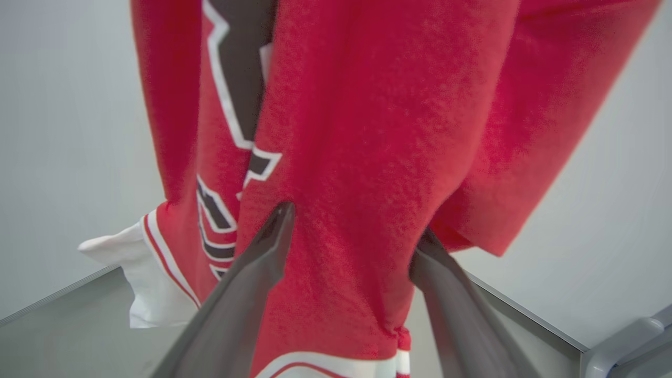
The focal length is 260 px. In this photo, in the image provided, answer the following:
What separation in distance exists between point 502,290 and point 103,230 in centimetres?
93.2

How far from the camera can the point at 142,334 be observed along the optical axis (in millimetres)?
532

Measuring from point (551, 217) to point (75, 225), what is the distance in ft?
3.120

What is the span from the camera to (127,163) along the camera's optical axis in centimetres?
51.3

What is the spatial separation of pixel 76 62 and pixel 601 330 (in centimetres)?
109.2

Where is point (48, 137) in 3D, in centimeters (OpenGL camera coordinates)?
(-45.7, 8.0, -38.8)

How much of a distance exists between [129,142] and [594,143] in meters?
0.855

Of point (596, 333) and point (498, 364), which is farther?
point (596, 333)

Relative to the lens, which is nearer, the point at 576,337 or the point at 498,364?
the point at 498,364

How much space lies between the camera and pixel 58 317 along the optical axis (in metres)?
0.497

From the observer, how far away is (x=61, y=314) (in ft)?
1.657

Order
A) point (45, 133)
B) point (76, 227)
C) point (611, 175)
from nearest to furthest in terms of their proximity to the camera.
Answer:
point (45, 133), point (611, 175), point (76, 227)

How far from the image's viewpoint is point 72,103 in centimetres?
40.2

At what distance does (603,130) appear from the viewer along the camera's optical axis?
413 millimetres

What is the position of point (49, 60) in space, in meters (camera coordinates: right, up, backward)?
(-0.412, 0.184, -0.345)

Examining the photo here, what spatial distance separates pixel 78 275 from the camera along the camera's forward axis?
1.670 feet

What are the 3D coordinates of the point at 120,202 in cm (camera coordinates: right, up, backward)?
(-46.1, -3.2, -54.2)

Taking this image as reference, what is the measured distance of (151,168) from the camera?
21.85 inches

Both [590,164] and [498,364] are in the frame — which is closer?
[498,364]

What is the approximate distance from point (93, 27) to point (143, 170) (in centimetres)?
27.8

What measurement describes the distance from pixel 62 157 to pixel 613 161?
37.33 inches

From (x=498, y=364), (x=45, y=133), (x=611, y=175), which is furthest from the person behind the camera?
(x=611, y=175)

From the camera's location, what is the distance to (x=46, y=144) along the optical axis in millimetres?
395
